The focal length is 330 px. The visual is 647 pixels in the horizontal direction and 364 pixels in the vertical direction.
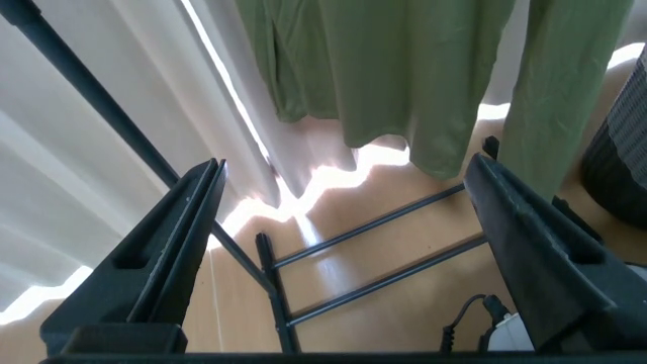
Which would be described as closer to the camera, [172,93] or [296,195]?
[172,93]

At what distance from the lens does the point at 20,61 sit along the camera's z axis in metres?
0.526

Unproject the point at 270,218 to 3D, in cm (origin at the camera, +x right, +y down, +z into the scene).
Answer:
(-14.4, 10.9, 96.6)

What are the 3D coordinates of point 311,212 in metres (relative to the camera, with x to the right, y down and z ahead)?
(-0.022, 0.091, 0.963)

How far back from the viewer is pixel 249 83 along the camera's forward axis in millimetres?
655

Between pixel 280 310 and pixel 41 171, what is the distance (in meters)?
0.594

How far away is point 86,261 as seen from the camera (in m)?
0.890

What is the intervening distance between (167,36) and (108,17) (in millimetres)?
89

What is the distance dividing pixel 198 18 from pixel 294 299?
64.6cm

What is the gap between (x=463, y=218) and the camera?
33.30 inches

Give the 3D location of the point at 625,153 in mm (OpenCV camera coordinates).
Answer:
(664, -62, 700)

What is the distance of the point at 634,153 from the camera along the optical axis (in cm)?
67.5

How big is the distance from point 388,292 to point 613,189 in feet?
1.899

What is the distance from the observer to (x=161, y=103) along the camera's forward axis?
0.652 meters

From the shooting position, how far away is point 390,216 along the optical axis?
0.893 metres

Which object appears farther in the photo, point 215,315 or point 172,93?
point 215,315

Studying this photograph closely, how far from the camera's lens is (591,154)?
81.9 centimetres

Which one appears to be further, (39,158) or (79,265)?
(79,265)

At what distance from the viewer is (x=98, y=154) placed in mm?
685

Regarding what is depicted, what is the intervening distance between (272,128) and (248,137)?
5.8cm

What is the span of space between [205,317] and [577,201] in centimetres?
99.9
